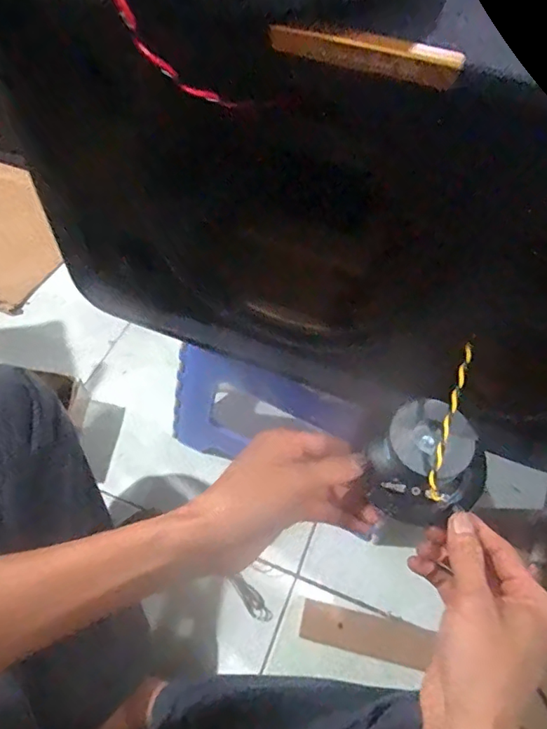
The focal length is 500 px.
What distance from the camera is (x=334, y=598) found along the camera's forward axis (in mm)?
620

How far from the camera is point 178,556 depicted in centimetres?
30.8

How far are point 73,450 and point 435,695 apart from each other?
15.07 inches

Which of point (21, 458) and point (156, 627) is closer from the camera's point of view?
point (21, 458)

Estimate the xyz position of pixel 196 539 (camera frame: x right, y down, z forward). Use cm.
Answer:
(-4.8, 10.8, 30.8)

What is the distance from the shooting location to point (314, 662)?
57.3 centimetres

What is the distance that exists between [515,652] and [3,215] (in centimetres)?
109.3

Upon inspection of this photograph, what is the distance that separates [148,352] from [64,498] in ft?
1.15

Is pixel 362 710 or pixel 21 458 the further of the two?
pixel 21 458

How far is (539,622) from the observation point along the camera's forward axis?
11.45 inches

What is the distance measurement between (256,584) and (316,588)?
7.6cm

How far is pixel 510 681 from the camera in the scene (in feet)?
0.89

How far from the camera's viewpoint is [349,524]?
35.9 centimetres

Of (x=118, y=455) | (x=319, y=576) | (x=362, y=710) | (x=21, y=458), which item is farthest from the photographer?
(x=118, y=455)

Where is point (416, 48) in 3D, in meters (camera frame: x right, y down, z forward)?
(0.058, -0.128, 0.203)

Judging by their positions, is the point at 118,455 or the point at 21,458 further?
the point at 118,455

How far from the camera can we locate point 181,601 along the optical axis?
59.0cm

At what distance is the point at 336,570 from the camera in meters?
0.64

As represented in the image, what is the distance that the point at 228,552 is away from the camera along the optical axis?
31.9 centimetres

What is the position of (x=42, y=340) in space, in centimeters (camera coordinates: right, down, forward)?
(-37.2, -3.9, 80.5)

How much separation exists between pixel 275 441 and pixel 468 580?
147 millimetres

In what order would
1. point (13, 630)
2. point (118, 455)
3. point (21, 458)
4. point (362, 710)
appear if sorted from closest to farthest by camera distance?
point (13, 630) → point (362, 710) → point (21, 458) → point (118, 455)

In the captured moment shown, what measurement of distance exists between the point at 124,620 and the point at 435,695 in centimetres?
37.0
